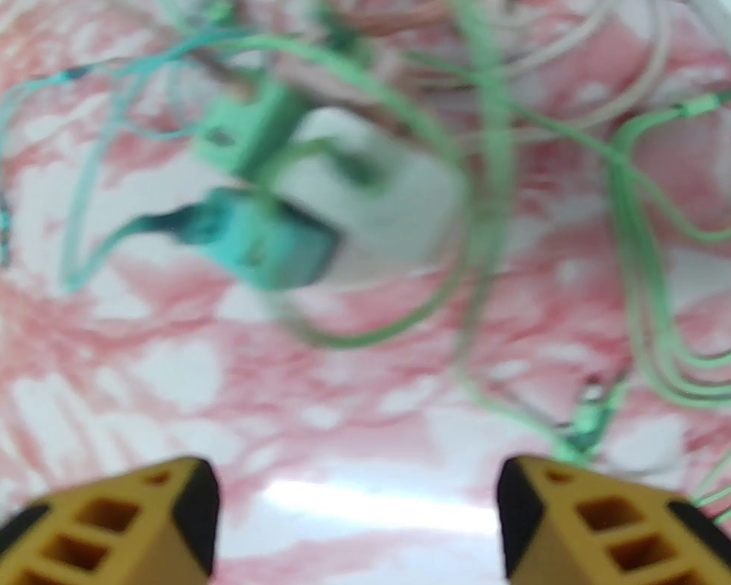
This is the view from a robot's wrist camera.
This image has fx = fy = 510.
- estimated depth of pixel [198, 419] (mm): 258
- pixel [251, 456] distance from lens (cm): 25
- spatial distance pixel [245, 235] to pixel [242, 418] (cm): 12
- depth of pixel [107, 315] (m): 0.28
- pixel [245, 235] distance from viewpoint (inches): 6
